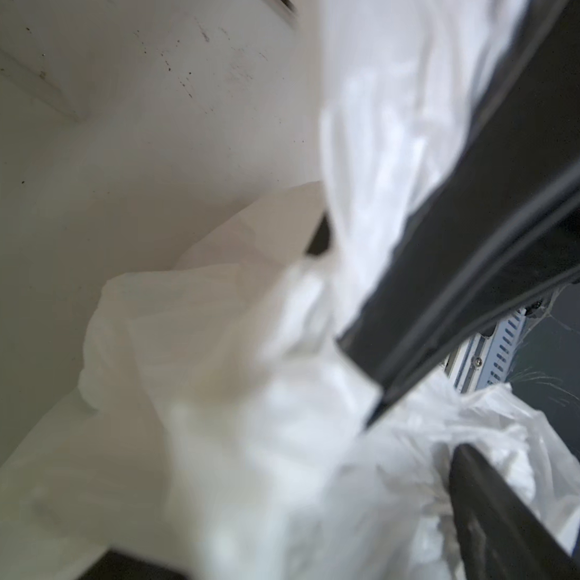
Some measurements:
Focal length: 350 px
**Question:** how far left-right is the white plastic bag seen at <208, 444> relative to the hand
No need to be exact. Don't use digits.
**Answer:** Twenty-two millimetres to the left.

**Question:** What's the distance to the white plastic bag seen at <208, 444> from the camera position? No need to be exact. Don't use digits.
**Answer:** Sixty-two millimetres.

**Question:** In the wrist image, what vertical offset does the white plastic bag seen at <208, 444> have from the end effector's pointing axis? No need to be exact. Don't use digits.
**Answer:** Thirty-four millimetres up.

